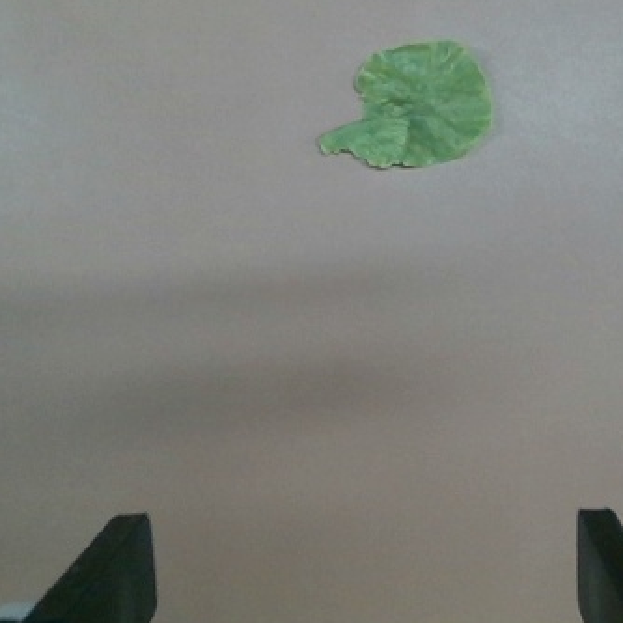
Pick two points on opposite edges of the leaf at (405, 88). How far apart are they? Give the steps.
True span ≈ 10.1 cm
Edge pixels: (405, 45), (405, 166)
Span in the image = 166 - 45 = 121 px
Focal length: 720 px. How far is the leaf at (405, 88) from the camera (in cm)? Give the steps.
Distance = focal length × true span / span in the image = 720 × 10.1 / 121 = 60.1 cm
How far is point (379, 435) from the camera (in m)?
0.648
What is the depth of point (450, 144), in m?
0.613
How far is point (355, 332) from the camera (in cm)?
63.7
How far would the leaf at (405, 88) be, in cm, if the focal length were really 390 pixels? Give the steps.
Distance = focal length × true span / span in the image = 390 × 10.1 / 121 = 32.6 cm
